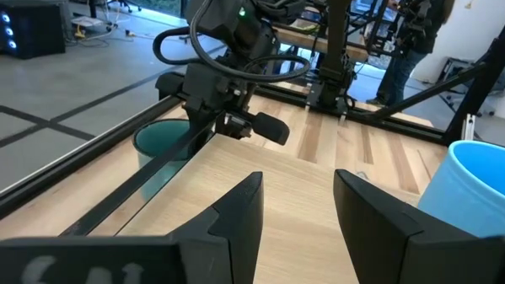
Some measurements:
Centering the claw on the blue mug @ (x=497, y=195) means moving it 4.3 inches to the right and 0.9 inches down.
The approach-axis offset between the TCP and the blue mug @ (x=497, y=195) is 1.1 inches.
